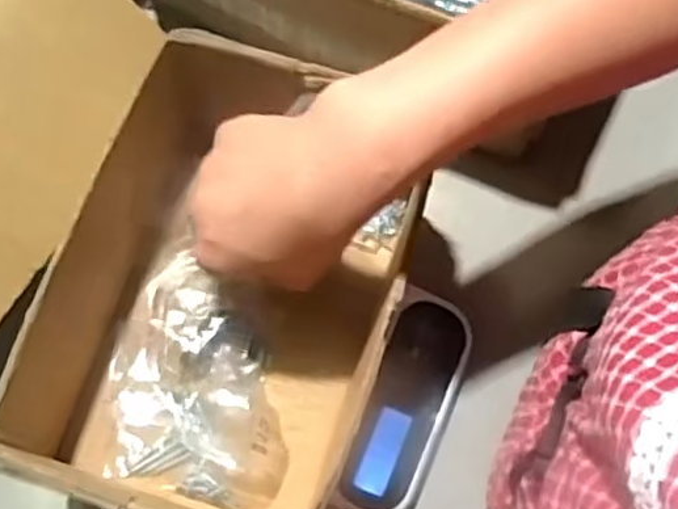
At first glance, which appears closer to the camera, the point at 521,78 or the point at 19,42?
the point at 521,78

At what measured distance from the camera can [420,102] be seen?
345 mm

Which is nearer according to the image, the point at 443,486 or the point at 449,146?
the point at 449,146

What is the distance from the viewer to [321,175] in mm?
347

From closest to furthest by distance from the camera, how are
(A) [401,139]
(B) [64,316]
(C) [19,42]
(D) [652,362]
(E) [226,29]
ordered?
1. (D) [652,362]
2. (A) [401,139]
3. (B) [64,316]
4. (C) [19,42]
5. (E) [226,29]

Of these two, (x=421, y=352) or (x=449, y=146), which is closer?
(x=449, y=146)

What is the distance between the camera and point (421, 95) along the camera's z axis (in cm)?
34.7

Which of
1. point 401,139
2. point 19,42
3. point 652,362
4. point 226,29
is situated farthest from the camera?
point 226,29

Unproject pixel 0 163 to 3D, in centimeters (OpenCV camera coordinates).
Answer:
(-19.5, -5.2, 44.3)

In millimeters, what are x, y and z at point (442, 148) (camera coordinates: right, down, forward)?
(44, -45, 344)

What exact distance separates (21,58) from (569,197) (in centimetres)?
35.8

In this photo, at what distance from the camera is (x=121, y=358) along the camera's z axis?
17.83 inches

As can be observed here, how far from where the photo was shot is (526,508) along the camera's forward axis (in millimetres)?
397

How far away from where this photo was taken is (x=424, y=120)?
343mm

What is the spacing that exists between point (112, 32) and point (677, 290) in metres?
0.355

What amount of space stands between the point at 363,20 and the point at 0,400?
0.296 m

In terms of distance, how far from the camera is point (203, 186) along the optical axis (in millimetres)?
385

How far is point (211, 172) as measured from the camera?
0.383 metres

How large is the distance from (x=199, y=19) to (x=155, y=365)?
0.273 m

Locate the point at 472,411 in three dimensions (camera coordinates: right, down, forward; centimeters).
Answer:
(8.3, 9.8, 48.1)

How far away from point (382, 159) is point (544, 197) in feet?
0.748

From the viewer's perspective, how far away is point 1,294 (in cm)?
44.4
